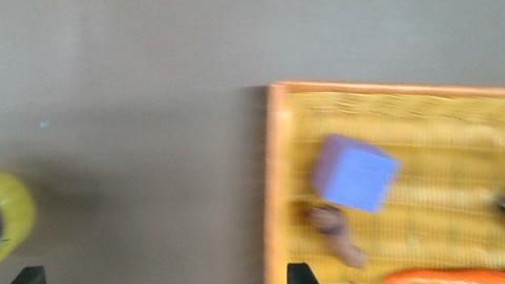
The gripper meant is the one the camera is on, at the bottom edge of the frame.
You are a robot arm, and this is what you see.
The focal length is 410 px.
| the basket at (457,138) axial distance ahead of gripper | 0.308 metres. |
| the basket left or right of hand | Right. |
